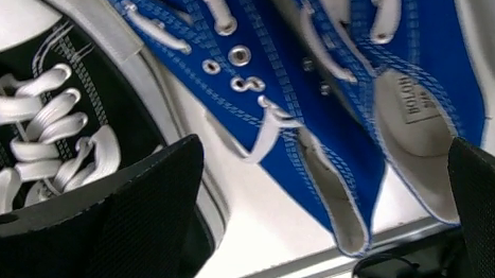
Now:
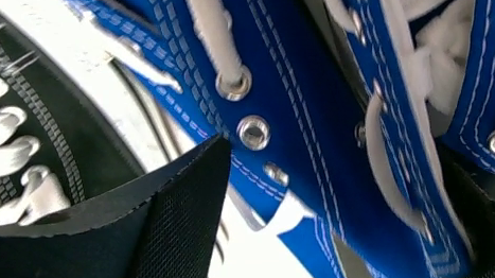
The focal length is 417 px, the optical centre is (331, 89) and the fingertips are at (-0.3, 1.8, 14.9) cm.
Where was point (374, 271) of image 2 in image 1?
[327, 148]
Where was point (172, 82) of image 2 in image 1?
[184, 46]
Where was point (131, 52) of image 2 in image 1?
[158, 29]
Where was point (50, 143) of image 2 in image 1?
[95, 118]
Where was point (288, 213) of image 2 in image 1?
[266, 136]
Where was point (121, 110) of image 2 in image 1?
[145, 89]
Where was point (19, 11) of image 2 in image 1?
[83, 16]
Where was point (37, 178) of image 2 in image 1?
[85, 146]
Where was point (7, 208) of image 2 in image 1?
[66, 166]
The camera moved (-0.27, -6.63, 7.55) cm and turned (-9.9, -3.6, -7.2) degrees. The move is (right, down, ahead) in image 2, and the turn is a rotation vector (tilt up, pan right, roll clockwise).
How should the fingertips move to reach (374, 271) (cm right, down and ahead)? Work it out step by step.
Match in image 1: (327, 148)
Lens distortion: small
Without the rotation = (327, 148) rotated by (9.9, 3.6, 7.2) degrees = (350, 76)
Parallax in y = 76 - 271 = -195 px
Pixels from centre = 76 - 89 = -13 px
Depth = (focal length * move down - pixels from centre * move ahead) / parallax = (417 * (-6.63) - (-13) * 7.55) / (-195) = (-2764.71 - (-98.15)) / (-195) = -2666.56 / (-195) = 13.7 cm
Right of the camera = (x - centre x) * depth / focal length = (374 - 331) * 13.7 / 417 = 1.4 cm
Down from the camera = (y - centre y) * depth / focal length = (271 - 89) * 13.7 / 417 = 6.0 cm
Offset = (right, down, depth) - fingertips = (1.4, 6.0, 13.7) - (-0.3, 1.8, 14.9) = (1.7, 4.2, -1.2) cm
Is that point where the fingertips would close? maybe
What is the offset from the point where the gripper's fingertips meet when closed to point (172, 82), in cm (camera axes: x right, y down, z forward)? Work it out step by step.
Match in image 1: (184, 46)
Lens distortion: small
Without the rotation = (184, 46) rotated by (9.9, 3.6, 7.2) degrees = (219, -44)
Parallax in y = -44 - 82 = -126 px
Pixels from centre = -44 - 89 = -133 px
Depth = (focal length * move down - pixels from centre * move ahead) / parallax = (417 * (-6.63) - (-133) * 7.55) / (-126) = (-2764.71 - (-1004.15)) / (-126) = -1760.56 / (-126) = 14.0 cm
Right of the camera = (x - centre x) * depth / focal length = (172 - 331) * 14.0 / 417 = -5.3 cm
Down from the camera = (y - centre y) * depth / focal length = (82 - 89) * 14.0 / 417 = -0.2 cm
Offset = (right, down, depth) - fingertips = (-5.3, -0.2, 14.0) - (-0.3, 1.8, 14.9) = (-5.0, -2.0, -0.9) cm
Is that point where the fingertips would close? no
